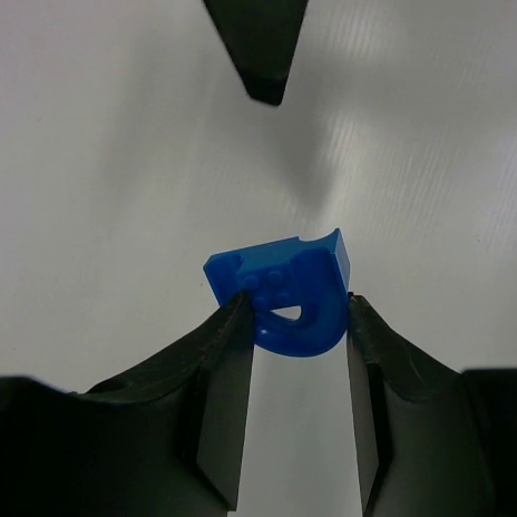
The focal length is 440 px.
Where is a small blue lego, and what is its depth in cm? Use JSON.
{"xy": [285, 293], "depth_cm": 13.8}
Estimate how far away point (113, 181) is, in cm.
35.5
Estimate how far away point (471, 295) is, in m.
0.356
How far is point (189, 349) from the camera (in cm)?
9.5
